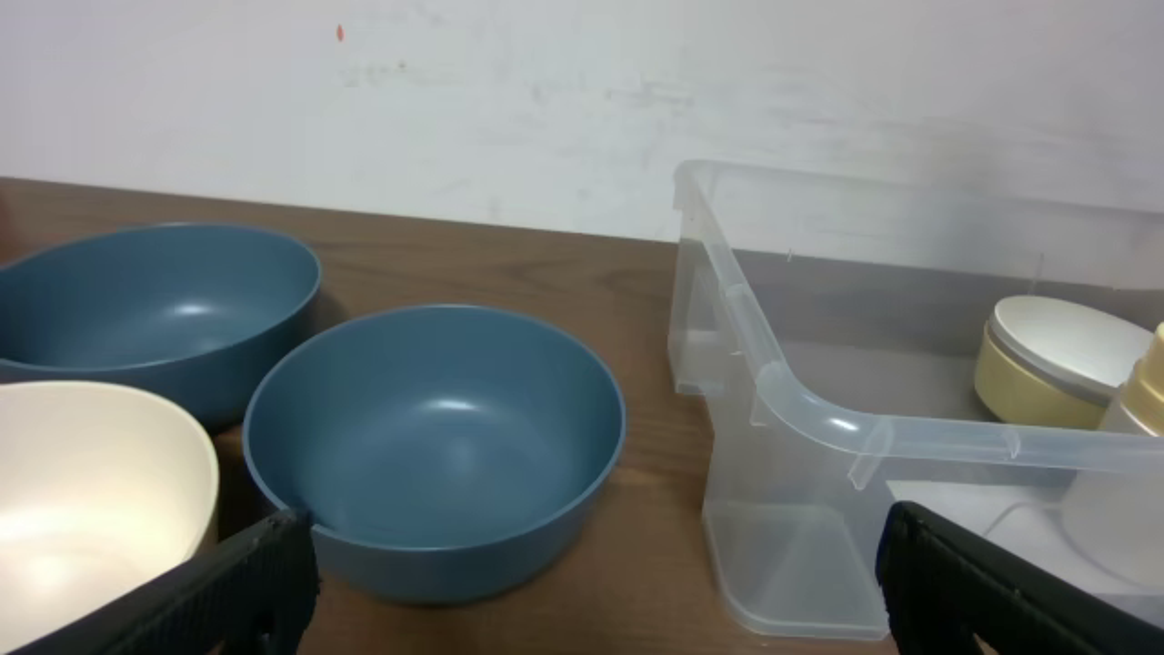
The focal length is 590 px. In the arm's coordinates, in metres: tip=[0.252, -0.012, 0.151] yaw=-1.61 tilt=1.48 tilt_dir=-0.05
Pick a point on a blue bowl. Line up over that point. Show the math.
Blue bowl: at (433, 426)
Where the gripper would land: below the image
Offset right in the image ≈ -0.067 m
Offset up in the image ≈ 0.199 m
Image right, in the arm's axes = (cos(yaw), sin(yaw)) = (cos(-1.61), sin(-1.61)) = (-0.039, -0.999)
Image up, in the arm's axes = (-sin(yaw), cos(yaw)) = (0.999, -0.039)
Move = offset right · image right + offset up · image up = -0.067 · (-0.039, -0.999) + 0.199 · (0.999, -0.039) = (0.201, 0.059) m
New position = tip + move = (0.252, -0.012) + (0.201, 0.059) = (0.453, 0.047) m
Length of the move = √(0.201² + 0.059²) = 0.209 m
Already lined up (within 0.02 m)? 0.209 ≥ 0.02, so no
